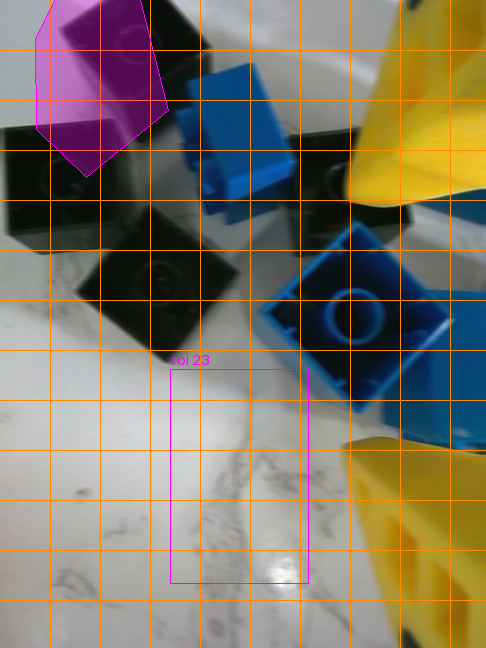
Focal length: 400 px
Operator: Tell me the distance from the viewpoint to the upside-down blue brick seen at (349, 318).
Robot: 10.2cm
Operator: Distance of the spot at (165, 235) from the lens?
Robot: 11.0cm
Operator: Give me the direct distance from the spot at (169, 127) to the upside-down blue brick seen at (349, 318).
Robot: 9.3cm
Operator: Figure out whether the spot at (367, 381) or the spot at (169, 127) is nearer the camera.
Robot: the spot at (367, 381)
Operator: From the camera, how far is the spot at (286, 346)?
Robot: 9.5cm
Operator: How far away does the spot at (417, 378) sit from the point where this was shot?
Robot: 10.6cm
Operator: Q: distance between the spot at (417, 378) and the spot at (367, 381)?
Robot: 2.5cm
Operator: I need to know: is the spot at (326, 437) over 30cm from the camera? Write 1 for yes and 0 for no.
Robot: 0
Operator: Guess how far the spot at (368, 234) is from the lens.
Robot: 9.1cm
